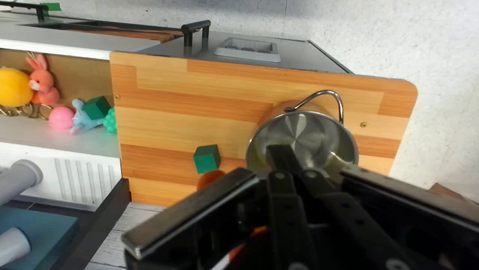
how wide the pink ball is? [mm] approx. 39 mm
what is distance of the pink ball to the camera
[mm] approx. 474 mm
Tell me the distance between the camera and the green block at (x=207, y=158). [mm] approx. 369 mm
